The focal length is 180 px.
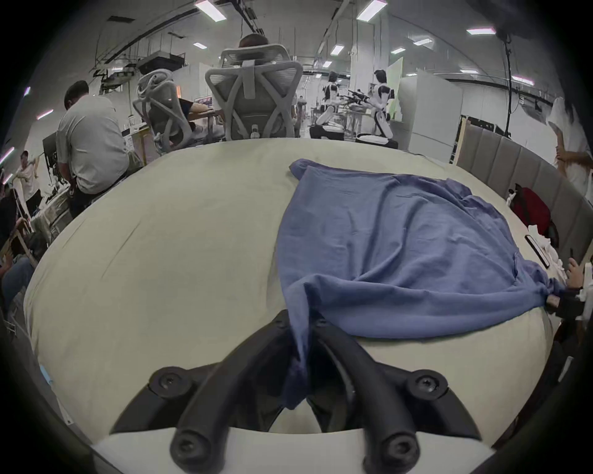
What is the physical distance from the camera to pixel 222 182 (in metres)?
0.363

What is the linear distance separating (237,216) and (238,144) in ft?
2.217

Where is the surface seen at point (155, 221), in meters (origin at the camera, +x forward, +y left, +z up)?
(0.249, 0.255, 0.029)

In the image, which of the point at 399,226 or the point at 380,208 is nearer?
the point at 399,226

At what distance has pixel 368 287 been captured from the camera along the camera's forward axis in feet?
0.429

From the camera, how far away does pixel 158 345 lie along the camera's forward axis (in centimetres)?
10.5

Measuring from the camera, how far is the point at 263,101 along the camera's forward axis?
0.770 m

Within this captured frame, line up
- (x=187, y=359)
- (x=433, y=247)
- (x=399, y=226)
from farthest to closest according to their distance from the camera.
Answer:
(x=399, y=226)
(x=433, y=247)
(x=187, y=359)

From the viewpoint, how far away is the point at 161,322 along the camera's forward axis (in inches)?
4.83

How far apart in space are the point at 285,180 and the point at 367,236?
0.227 metres

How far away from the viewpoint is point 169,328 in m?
0.120

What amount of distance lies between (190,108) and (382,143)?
259.8cm

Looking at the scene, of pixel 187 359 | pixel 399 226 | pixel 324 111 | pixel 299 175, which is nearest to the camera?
pixel 187 359

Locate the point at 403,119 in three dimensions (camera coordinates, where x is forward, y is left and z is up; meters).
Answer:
(2.385, -1.966, 2.190)

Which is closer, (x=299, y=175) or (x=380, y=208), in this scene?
(x=380, y=208)

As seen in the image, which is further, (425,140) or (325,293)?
(425,140)

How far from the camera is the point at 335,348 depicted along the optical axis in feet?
0.224

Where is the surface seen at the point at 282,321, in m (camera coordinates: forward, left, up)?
(0.093, 0.008, -0.048)

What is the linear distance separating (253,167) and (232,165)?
0.256 feet

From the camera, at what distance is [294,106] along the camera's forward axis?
89.3cm

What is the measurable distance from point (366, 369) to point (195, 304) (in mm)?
154

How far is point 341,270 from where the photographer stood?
0.169 metres

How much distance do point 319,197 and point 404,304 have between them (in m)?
0.206
